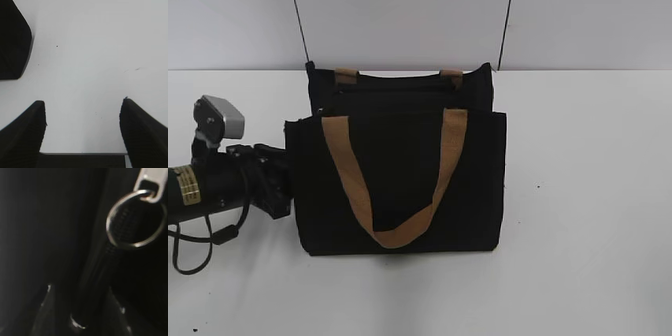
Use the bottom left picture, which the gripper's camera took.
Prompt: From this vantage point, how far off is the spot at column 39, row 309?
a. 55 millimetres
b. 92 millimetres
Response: b

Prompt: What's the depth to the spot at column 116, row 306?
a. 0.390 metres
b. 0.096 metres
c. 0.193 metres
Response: b

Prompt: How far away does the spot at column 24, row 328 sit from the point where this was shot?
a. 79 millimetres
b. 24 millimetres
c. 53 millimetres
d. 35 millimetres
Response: a

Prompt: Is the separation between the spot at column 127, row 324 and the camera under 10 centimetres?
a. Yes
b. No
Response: a

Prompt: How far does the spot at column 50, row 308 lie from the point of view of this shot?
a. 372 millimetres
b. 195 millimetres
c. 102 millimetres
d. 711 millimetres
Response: c

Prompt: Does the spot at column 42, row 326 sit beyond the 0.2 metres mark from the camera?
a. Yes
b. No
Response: b

